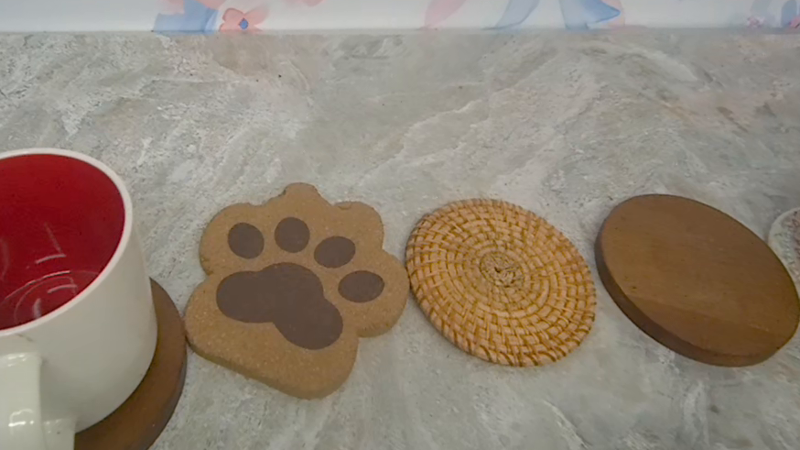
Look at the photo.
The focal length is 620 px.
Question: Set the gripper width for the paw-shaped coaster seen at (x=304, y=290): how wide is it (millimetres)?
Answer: 110 millimetres

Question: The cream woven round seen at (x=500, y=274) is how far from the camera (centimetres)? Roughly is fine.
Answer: 35 centimetres

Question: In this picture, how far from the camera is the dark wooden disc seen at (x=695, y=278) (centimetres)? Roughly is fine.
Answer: 35 centimetres

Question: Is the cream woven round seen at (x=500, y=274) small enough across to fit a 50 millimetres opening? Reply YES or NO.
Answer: NO

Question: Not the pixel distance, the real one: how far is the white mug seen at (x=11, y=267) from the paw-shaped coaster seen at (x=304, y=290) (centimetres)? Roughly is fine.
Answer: 14 centimetres

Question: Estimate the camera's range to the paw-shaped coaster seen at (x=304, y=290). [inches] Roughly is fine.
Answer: 13 inches

